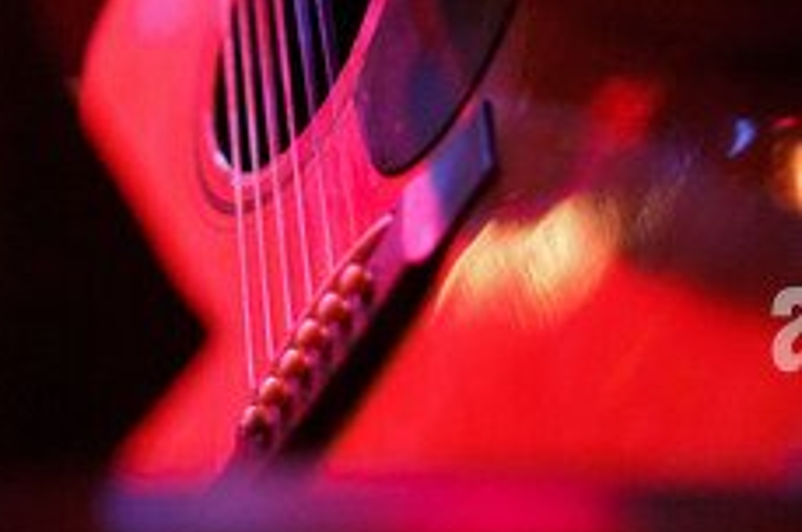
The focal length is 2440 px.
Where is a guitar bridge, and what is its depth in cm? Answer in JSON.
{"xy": [365, 302], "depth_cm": 90.5}
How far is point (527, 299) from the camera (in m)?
0.85
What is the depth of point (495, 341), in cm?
85.8
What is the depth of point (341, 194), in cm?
93.9
